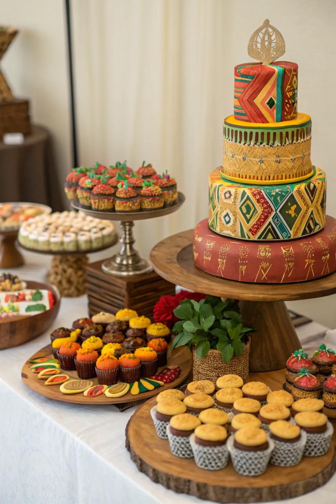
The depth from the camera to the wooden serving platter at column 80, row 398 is one hundred eighty-six centimetres.
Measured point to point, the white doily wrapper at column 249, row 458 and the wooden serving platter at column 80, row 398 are forty-two centimetres apart.
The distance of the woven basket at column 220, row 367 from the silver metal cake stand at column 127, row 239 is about fifty-one centimetres.
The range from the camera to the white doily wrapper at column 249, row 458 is one hundred fifty-nine centimetres.
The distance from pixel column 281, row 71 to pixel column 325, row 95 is fifty-six centimetres.
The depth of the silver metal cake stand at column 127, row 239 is two hundred twenty-seven centimetres.
